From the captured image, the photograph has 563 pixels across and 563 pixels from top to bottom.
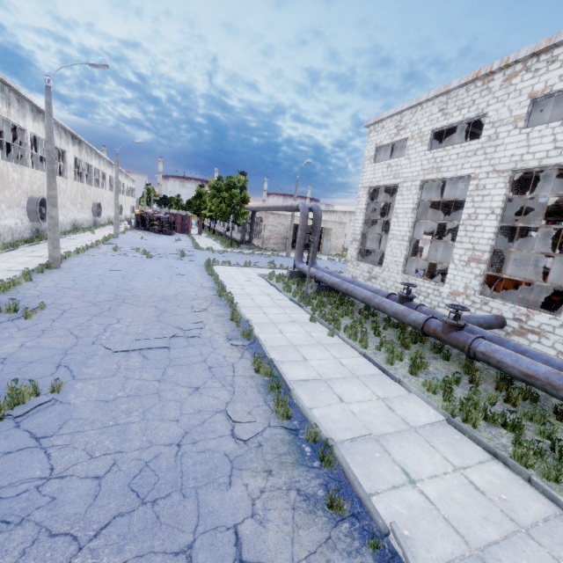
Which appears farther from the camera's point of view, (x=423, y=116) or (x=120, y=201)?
(x=120, y=201)

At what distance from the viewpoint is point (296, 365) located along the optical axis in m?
7.68

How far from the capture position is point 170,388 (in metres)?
6.07

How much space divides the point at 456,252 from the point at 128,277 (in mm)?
16309

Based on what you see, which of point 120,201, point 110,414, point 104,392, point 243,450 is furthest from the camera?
point 120,201

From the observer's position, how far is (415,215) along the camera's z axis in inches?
615

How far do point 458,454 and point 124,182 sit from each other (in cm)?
7004

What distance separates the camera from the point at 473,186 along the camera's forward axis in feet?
41.1

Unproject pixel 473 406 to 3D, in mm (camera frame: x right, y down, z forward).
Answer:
(4126, 2691, 6043)

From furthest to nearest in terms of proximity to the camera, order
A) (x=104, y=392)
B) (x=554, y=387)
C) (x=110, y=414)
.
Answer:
1. (x=554, y=387)
2. (x=104, y=392)
3. (x=110, y=414)

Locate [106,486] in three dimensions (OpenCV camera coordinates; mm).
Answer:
(-2371, 2775, 3803)

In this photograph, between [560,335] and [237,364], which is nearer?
[237,364]

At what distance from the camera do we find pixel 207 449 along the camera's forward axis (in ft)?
15.2

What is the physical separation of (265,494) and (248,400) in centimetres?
211

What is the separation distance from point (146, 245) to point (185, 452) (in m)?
26.4

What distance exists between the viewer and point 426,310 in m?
10.6

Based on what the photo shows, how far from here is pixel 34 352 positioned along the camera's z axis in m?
6.78

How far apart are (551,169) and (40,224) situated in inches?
1251

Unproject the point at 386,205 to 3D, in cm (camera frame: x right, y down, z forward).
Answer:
(789, -571, 2114)

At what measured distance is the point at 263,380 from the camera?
22.4 feet

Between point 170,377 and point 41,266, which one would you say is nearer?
point 170,377

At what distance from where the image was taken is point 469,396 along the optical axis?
22.0 feet

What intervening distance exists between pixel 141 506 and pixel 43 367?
4.47m
